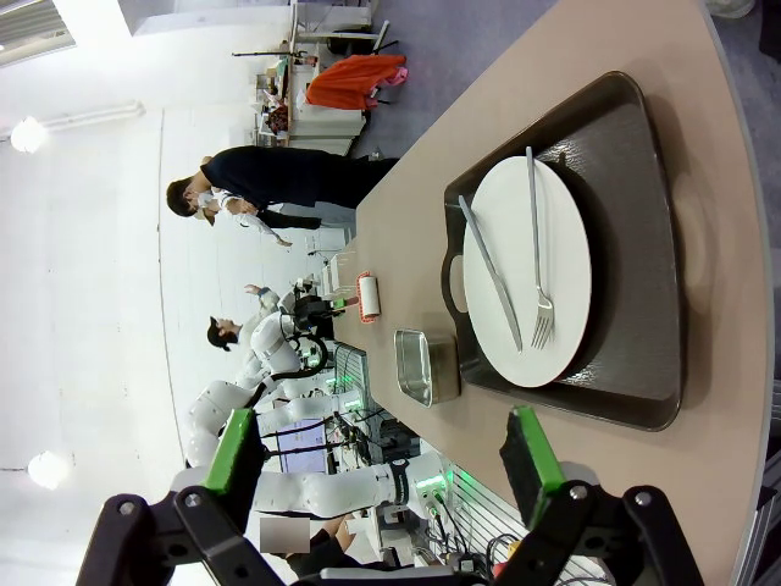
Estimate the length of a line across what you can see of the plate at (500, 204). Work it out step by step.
Real span ≈ 23.5 cm
Edges: (527, 176), (527, 386)
Span in pixels = 386 - 176 = 210 px
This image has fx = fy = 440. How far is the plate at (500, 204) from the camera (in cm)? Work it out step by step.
Distance from the camera = focal length * real span / span in pixels = 440 * 23.5 / 210 = 49.2 cm
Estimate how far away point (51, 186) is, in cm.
331.0
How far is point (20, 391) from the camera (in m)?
3.191
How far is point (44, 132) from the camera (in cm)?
323.9
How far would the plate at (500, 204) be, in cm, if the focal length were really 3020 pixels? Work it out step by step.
Distance from the camera = focal length * real span / span in pixels = 3020 * 23.5 / 210 = 338.0 cm
